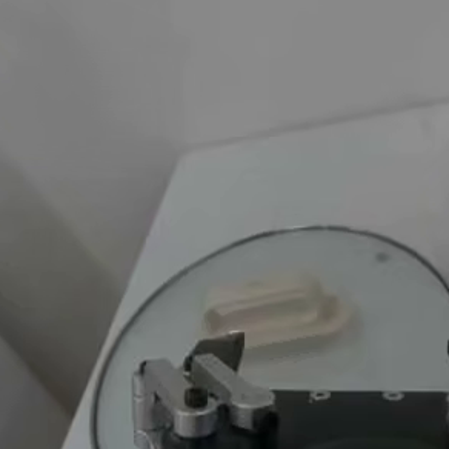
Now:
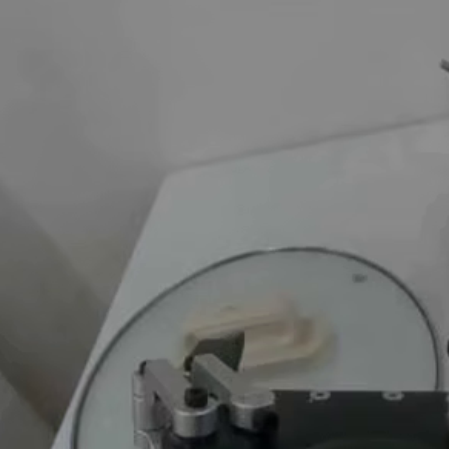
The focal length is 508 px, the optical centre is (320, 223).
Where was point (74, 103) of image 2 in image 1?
[89, 82]
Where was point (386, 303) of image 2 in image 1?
[412, 281]
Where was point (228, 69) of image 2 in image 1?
[245, 47]
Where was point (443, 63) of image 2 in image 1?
out of view
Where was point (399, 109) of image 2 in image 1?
[419, 88]
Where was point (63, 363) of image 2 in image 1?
[79, 347]
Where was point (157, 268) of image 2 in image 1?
[175, 247]
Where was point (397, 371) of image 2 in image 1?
[425, 349]
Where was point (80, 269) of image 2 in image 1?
[95, 252]
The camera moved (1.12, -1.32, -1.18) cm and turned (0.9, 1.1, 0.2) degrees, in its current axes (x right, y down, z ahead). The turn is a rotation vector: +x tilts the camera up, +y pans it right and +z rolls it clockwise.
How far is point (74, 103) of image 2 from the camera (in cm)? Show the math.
In image 1: (89, 82)
Lens distortion: small
With the camera's turn undone = (89, 82) rotated by (-0.9, -1.1, -0.2) degrees = (78, 90)
Disparity in y = 90 - 103 = -13 px
Pixels from centre = 90 - 223 = -133 px
Depth = (focal length · move down - pixels from centre · move ahead) / disparity = (508 · (-1.32) - (-133) · (-1.18)) / (-13) = (-670.56 - 156.94) / (-13) = -827.5 / (-13) = 63.7 cm
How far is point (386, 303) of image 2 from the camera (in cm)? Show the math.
In image 1: (412, 281)
Lens distortion: small
With the camera's turn undone = (412, 281) rotated by (-0.9, -1.1, -0.2) degrees = (402, 289)
Disparity in x = 402 - 386 = 16 px
Pixels from centre = 402 - 320 = 82 px
Depth = (focal length · move right - pixels from centre · move ahead) / disparity = (508 · 1.12 - 82 · (-1.18)) / 16 = (568.96 - (-96.76)) / 16 = 665.72 / 16 = 41.6 cm
